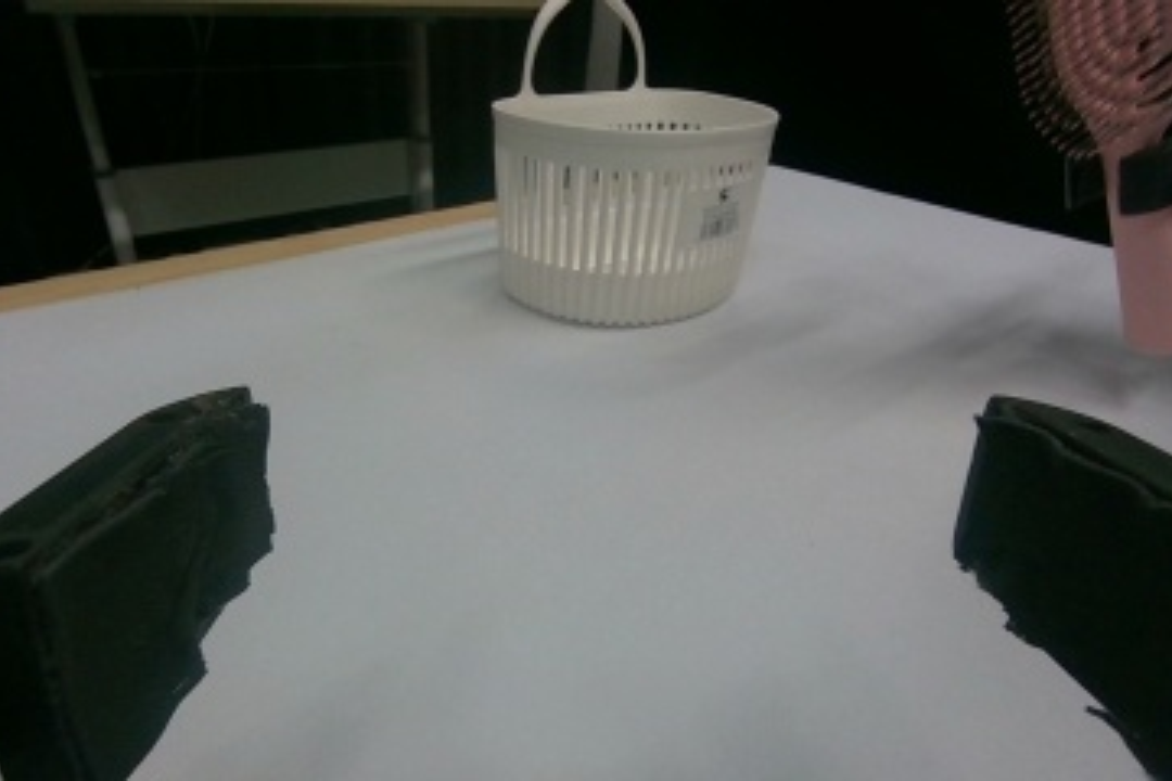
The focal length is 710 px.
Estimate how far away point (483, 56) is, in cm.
234.1
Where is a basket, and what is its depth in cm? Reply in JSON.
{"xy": [633, 167], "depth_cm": 32.5}
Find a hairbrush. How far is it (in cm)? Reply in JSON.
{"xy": [1121, 63], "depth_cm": 25.1}
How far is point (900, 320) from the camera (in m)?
0.401
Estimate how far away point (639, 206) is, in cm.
33.6
